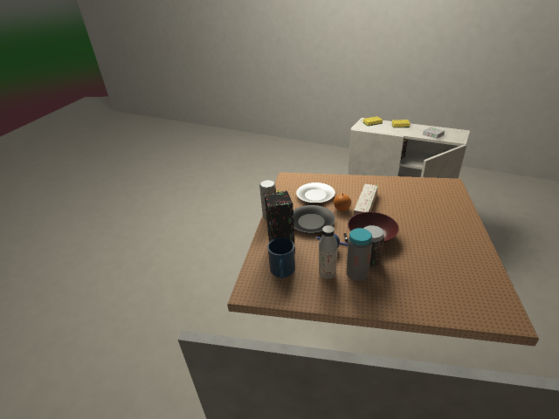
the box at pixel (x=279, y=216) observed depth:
96.5 cm
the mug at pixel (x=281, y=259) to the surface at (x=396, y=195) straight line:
58.9 cm
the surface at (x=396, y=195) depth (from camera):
128.8 cm
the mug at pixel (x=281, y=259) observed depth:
92.6 cm
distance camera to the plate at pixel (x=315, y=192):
133.0 cm
